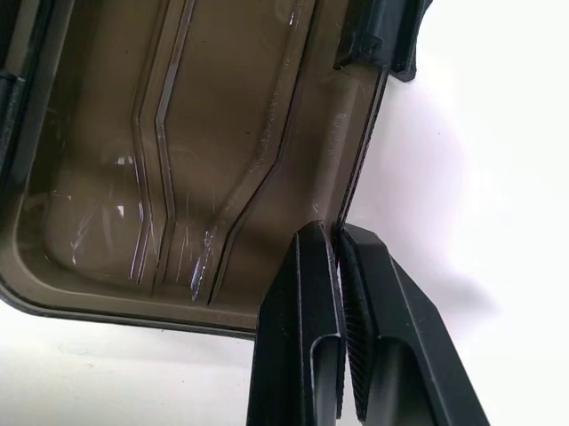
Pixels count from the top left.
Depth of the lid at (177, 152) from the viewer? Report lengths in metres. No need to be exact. Approximately 0.10 metres.
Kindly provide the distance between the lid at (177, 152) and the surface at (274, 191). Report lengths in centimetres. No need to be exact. Estimated: 3 centimetres.
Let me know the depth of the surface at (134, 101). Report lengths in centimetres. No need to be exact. Its depth is about 9 centimetres.
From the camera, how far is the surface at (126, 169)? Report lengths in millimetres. The depth is 94 millimetres.
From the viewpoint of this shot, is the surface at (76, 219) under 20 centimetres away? Yep
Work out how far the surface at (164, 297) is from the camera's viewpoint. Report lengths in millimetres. Estimated at 94 millimetres.
